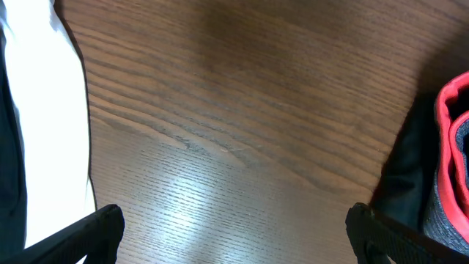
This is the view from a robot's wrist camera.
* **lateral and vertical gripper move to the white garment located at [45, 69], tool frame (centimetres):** left by 16.9, up by 3.1
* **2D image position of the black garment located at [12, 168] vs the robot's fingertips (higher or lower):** higher
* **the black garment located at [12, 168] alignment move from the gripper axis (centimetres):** left by 20.4, down by 5.2
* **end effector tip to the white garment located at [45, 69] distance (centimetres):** 22.2
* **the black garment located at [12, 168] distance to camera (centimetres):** 21.5
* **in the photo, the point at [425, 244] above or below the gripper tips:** below
